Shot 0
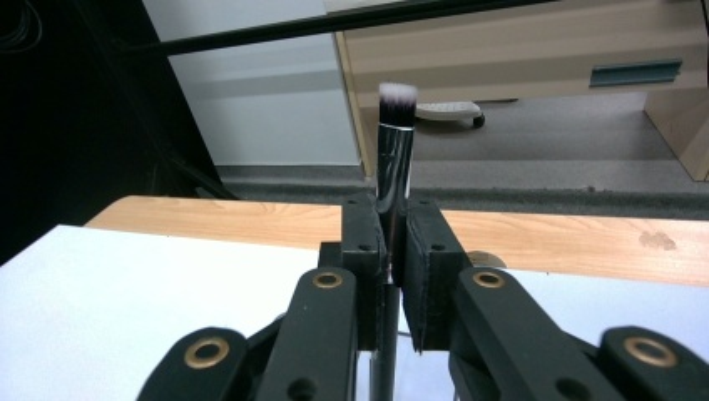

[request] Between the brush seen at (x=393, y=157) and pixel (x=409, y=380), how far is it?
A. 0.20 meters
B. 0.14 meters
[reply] A. 0.20 meters
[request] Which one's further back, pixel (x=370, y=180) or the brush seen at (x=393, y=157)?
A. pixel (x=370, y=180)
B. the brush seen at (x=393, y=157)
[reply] A. pixel (x=370, y=180)
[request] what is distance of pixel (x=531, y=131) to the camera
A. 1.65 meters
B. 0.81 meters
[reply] A. 1.65 meters
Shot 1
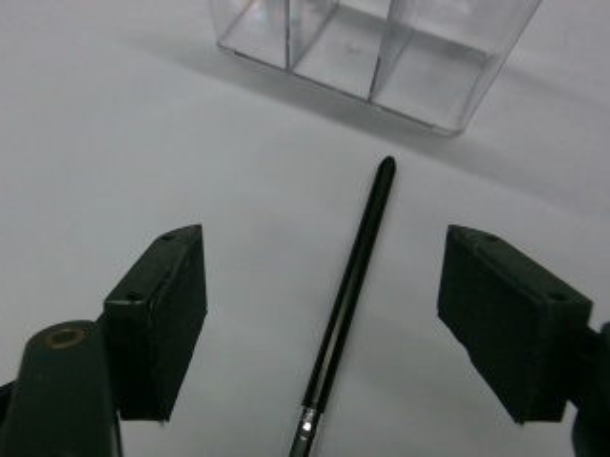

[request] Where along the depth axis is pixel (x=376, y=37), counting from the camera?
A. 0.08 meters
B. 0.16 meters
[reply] B. 0.16 meters
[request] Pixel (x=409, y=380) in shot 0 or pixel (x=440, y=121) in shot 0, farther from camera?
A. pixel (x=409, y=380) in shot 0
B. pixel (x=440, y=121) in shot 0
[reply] B. pixel (x=440, y=121) in shot 0
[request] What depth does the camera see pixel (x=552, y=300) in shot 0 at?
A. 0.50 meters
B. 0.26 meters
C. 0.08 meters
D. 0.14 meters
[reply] B. 0.26 meters
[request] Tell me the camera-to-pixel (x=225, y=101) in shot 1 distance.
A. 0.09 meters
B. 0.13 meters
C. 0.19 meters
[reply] C. 0.19 meters
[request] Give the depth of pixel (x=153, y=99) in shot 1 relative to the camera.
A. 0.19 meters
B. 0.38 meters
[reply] A. 0.19 meters
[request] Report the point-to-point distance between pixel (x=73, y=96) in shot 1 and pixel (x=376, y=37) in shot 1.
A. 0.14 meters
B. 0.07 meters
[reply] A. 0.14 meters
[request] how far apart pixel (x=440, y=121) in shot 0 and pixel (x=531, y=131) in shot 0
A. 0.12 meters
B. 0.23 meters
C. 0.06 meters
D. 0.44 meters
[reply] D. 0.44 meters
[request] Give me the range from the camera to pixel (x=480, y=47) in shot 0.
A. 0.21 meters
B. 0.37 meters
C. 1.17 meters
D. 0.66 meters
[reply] C. 1.17 meters
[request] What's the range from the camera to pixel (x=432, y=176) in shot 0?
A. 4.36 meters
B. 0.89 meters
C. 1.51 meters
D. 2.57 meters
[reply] C. 1.51 meters
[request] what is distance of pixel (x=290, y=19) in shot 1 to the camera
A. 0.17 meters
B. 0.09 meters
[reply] A. 0.17 meters
